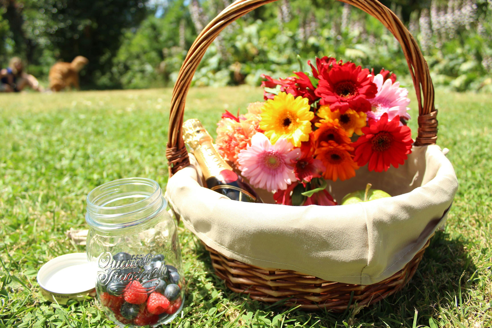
Estimate the distance from the camera to the bouquet of gerbera daisies located at (318, 131). Answer: 22.1 inches or so.
Estimate the distance from the camera to the red gerbera daisy located at (346, 88). Answer: 22.0 inches or so.
Estimate the distance from the camera to the cream fabric liner located at (327, 227). Answer: 17.7 inches or so.
Estimate the distance from the camera to the green pear located at (364, 195). Answer: 23.9 inches or so.
Estimate the distance from the camera to the jar lid located at (68, 278). Answer: 23.6 inches or so.
Estimate the distance from the camera to the champagne bottle located at (216, 164). Answer: 25.5 inches or so.
So how far away from us is the spot at pixel (116, 195) in this picture? Answer: About 22.5 inches.
Along the viewing direction, how far away is the spot at pixel (160, 233)? Answer: It's roughly 21.3 inches from the lens.
